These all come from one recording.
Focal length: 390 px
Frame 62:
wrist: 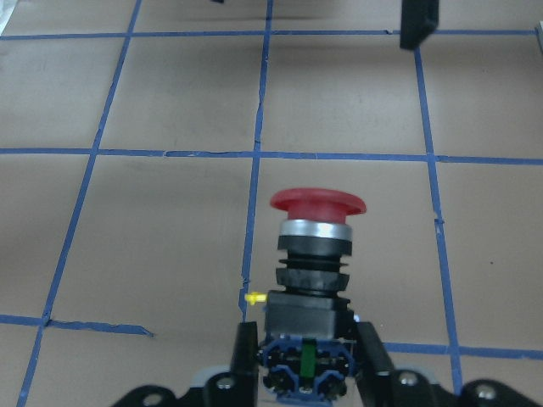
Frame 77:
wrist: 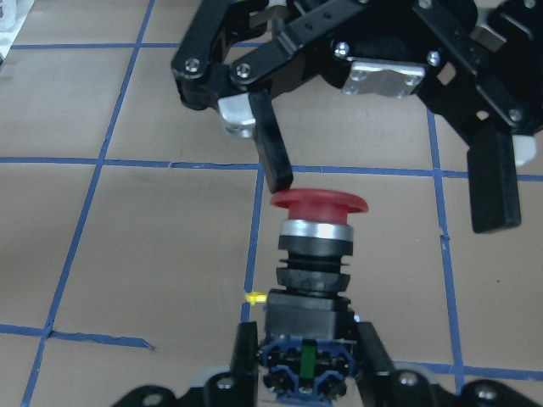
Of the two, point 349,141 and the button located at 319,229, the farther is point 349,141.
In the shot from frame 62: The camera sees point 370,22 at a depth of 65 cm.
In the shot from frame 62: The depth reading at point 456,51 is 62 cm.
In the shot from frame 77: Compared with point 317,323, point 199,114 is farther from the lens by 47 cm.
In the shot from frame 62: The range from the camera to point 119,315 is 47 cm.
